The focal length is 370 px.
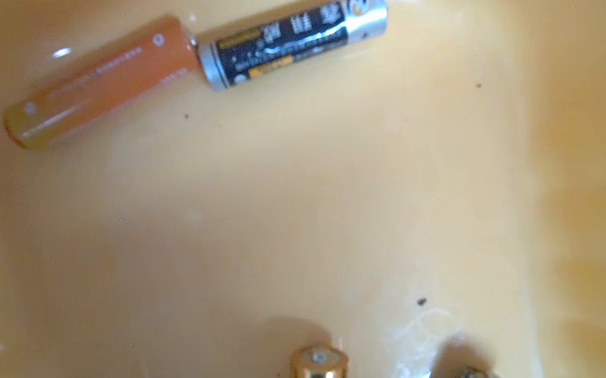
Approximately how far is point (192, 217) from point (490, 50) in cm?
8.2

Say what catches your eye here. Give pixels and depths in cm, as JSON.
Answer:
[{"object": "orange battery", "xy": [98, 82], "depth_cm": 8.6}]

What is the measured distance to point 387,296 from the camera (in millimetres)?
92

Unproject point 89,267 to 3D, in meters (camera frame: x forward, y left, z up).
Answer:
(0.092, 0.052, -0.019)

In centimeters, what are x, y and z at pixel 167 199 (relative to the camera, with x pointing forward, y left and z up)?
(9.2, 3.3, -0.3)

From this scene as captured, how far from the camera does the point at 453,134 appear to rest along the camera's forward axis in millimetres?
91

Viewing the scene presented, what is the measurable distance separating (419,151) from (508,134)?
0.023 meters

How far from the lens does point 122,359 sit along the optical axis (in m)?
0.092

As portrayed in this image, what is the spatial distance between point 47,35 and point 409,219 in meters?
0.093

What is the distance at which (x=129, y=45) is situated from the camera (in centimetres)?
8.7

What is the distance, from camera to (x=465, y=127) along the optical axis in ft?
0.300

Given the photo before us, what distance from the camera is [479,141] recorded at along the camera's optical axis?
3.60 inches

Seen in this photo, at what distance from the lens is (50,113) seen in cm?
8.6

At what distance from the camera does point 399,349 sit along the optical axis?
0.093 m

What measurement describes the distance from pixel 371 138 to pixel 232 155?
0.113 ft
